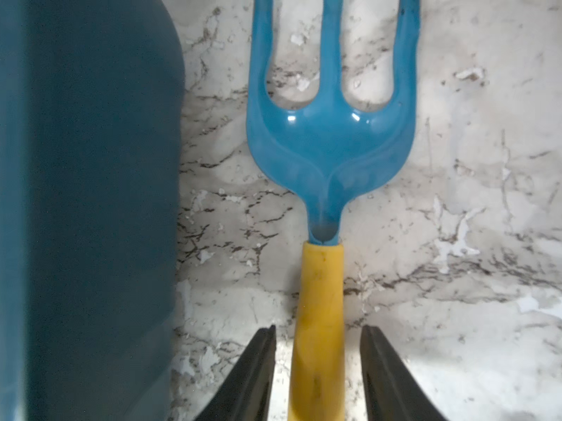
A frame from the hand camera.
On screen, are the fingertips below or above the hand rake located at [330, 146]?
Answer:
Below.
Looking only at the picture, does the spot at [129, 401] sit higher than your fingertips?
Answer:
No.
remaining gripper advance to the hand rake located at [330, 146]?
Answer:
0.036 metres.
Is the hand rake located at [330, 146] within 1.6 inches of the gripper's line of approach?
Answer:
No.
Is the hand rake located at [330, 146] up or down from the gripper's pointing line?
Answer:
Up.
